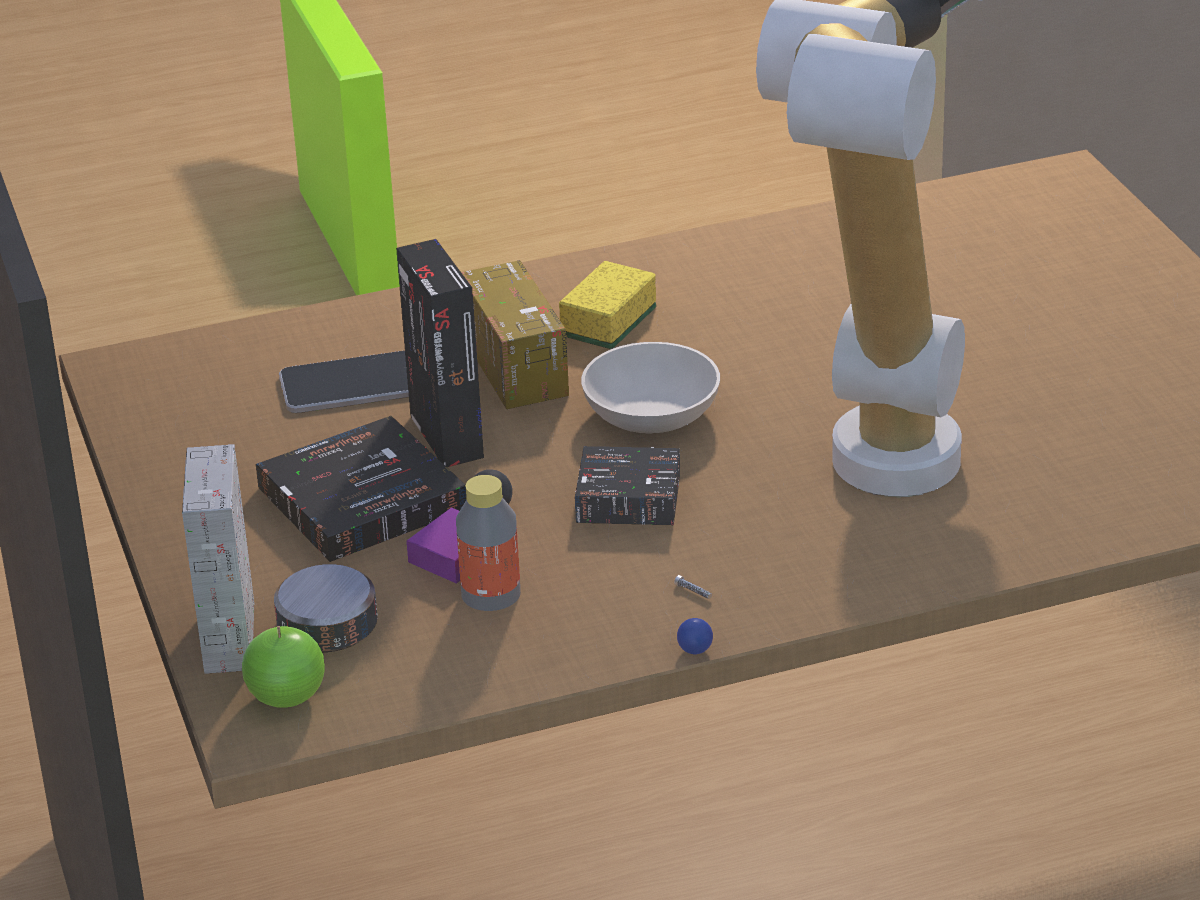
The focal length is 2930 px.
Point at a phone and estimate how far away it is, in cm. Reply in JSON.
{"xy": [344, 382], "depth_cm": 278.2}
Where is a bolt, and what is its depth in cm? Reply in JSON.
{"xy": [692, 587], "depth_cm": 249.4}
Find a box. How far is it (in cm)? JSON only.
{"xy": [518, 336], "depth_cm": 271.3}
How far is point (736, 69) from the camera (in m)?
4.67
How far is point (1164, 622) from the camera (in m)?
3.43
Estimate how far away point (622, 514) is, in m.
2.58
